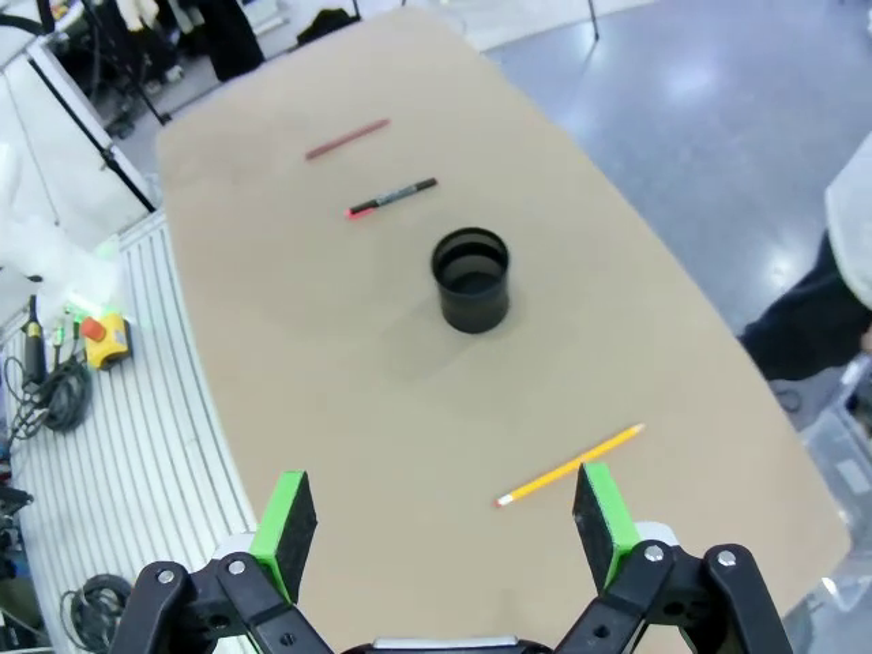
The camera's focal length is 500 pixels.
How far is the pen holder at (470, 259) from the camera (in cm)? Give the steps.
Real span ≈ 11.9 cm
Opposite edges: (470, 228), (470, 333)
Apparent span = 333 - 228 = 105 px
Depth = focal length * real span / apparent span = 500 * 11.9 / 105 = 56.7 cm
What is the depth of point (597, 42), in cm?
210.3
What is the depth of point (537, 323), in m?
0.573
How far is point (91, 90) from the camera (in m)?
2.226
